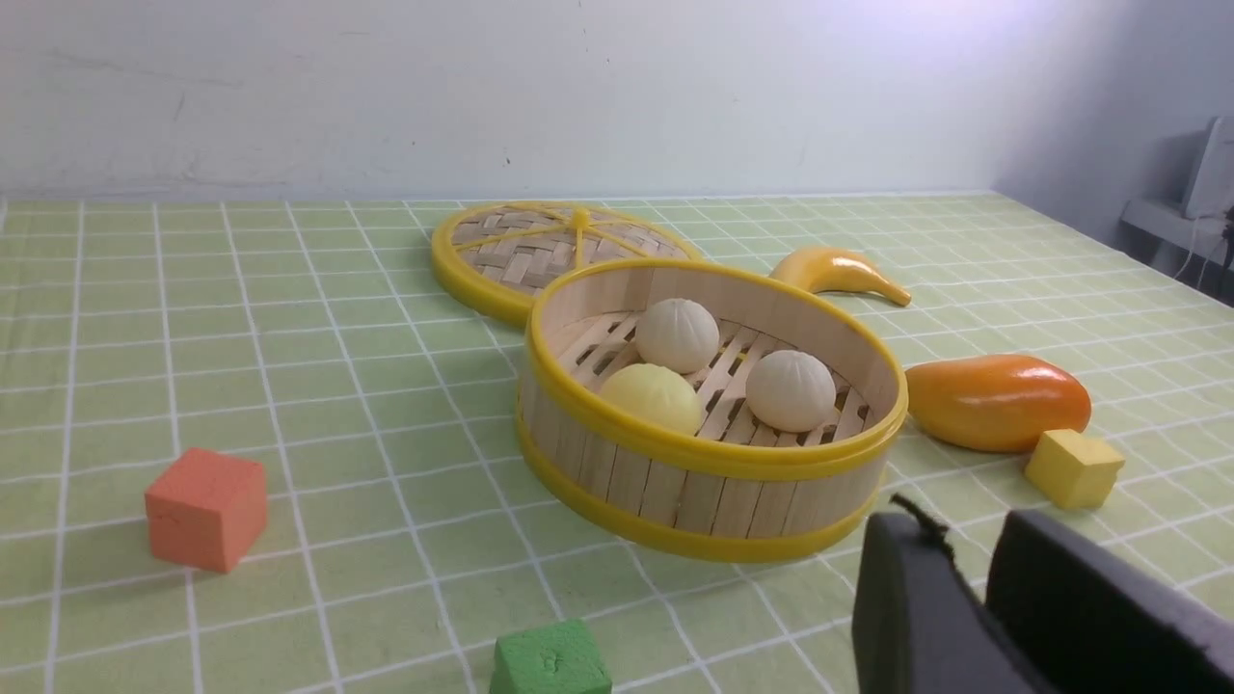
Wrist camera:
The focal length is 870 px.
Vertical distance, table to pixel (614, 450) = 5 cm
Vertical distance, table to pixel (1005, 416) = 3 cm
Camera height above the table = 29 cm
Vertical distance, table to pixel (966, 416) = 3 cm
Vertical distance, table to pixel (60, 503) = 0 cm
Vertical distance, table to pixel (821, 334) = 5 cm
